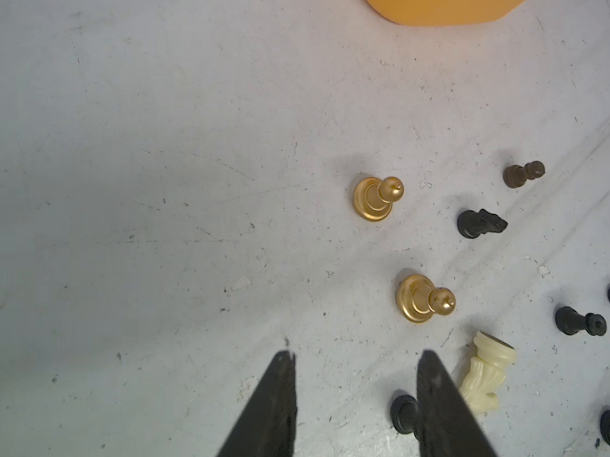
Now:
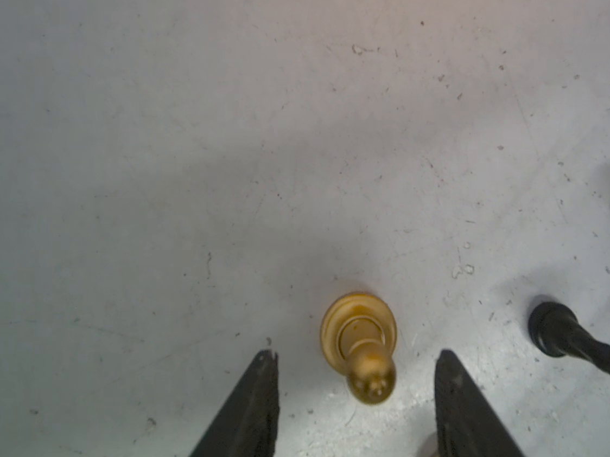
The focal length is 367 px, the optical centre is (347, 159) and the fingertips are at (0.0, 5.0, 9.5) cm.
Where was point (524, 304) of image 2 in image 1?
[456, 210]
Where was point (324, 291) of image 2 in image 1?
[354, 177]
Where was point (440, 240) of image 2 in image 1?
[416, 167]
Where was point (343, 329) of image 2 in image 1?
[367, 189]
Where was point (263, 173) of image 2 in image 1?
[329, 109]
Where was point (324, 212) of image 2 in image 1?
[358, 137]
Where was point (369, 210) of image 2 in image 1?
[381, 142]
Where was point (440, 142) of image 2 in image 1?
[420, 118]
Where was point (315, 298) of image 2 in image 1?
[349, 180]
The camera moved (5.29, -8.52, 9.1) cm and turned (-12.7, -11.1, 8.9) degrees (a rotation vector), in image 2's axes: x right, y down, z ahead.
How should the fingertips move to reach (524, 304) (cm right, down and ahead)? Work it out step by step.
Match in image 1: (456, 210)
Lens distortion: small
Without the rotation = (456, 210) rotated by (12.7, 11.1, -8.9) degrees = (540, 104)
Shift in y = 104 − 304 = -200 px
Pixels from centre = 104 − 159 = -55 px
Depth = (focal length × move down − pixels from centre × move ahead) ÷ shift = (367 × (-8.52) − (-55) × 9.1) ÷ (-200) = (-3126.84 − (-500.5)) ÷ (-200) = -2626.34 ÷ (-200) = 13.1 cm
Right of the camera ≈ 6.3 cm
Down from the camera ≈ 4.9 cm
From the fingertips = (right, down, depth) − fingertips = (6.3, 4.9, 13.1) − (0.0, 5.0, 9.5) = (6.3, -0.1, 3.6) cm
Would the fingertips close on that exact spot? no
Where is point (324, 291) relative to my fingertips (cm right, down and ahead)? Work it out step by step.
Match in image 1: (354, 177)
Lens distortion: small
Without the rotation = (354, 177) rotated by (12.7, 11.1, -8.9) degrees = (423, 87)
Shift in y = 87 − 291 = -204 px
Pixels from centre = 87 − 159 = -72 px
Depth = (focal length × move down − pixels from centre × move ahead) ÷ shift = (367 × (-8.52) − (-72) × 9.1) ÷ (-204) = (-3126.84 − (-655.2)) ÷ (-204) = -2471.64 ÷ (-204) = 12.1 cm
Right of the camera ≈ -0.8 cm
Down from the camera ≈ 4.1 cm
From the fingertips = (right, down, depth) − fingertips = (-0.8, 4.1, 12.1) − (0.0, 5.0, 9.5) = (-0.8, -0.9, 2.6) cm
Would the fingertips close on that exact spot? no
